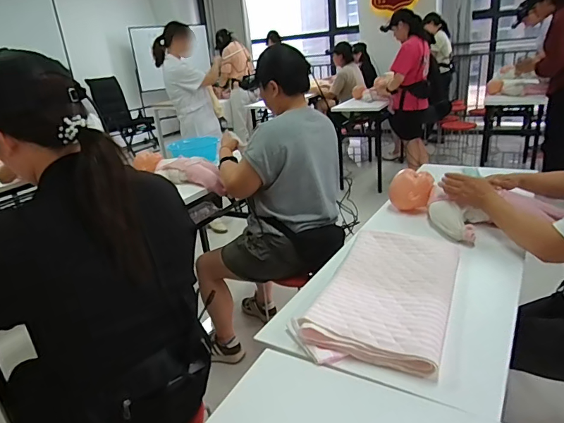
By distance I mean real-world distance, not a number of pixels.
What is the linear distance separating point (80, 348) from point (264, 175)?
80.2 cm

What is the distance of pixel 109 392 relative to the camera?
0.739 m

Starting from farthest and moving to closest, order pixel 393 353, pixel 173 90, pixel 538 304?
pixel 173 90 → pixel 538 304 → pixel 393 353

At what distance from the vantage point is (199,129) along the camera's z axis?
2.869m

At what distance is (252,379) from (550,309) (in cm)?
100.8

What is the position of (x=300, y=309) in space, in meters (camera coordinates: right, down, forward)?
(0.035, 0.182, 0.754)

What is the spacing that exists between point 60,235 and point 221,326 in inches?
42.83

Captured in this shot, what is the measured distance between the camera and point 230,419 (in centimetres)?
57.0

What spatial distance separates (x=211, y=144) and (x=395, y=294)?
4.567 feet

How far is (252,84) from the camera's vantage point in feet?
4.847

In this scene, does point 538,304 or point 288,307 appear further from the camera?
point 538,304

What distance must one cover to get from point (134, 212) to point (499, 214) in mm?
853

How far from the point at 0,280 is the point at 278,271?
0.888 metres

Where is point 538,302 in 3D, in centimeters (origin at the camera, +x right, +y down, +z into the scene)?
(76.8, 27.1, 121.8)

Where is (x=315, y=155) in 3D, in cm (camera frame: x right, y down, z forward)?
(11.6, -19.5, 141.4)

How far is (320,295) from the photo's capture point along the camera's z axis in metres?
0.765

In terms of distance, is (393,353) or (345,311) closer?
(393,353)

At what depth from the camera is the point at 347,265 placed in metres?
0.877

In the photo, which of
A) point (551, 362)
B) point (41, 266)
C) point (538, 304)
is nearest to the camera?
point (41, 266)

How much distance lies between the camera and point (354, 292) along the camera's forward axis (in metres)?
0.780

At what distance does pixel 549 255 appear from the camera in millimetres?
862

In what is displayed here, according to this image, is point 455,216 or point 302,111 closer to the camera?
point 455,216

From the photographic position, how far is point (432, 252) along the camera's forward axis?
2.956 ft
